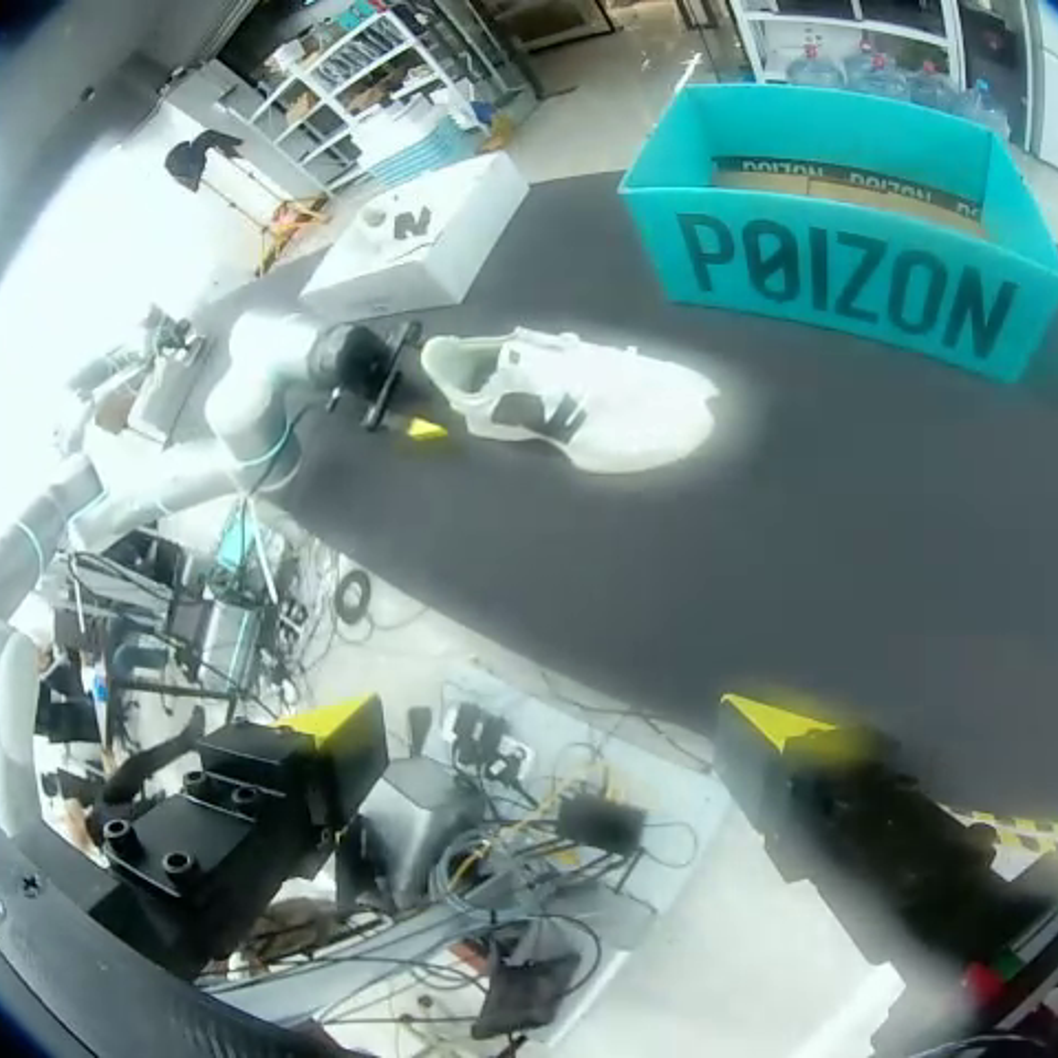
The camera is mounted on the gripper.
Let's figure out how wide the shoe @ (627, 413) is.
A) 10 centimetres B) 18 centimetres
A
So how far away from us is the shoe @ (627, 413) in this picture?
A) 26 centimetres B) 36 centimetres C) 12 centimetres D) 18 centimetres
B
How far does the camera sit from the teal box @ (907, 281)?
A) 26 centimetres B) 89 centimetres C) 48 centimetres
A
